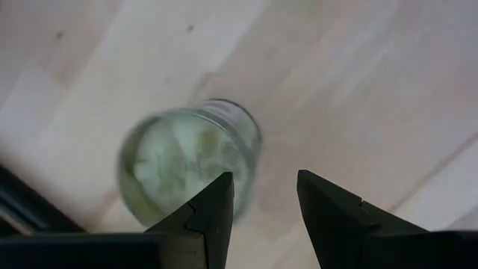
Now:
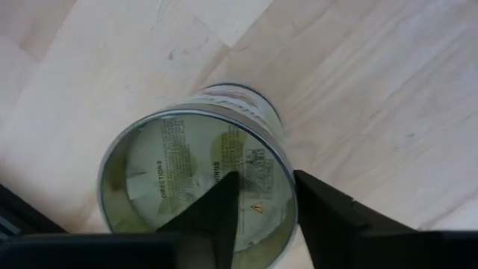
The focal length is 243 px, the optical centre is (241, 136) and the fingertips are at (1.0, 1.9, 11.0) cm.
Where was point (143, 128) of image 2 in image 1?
[149, 125]
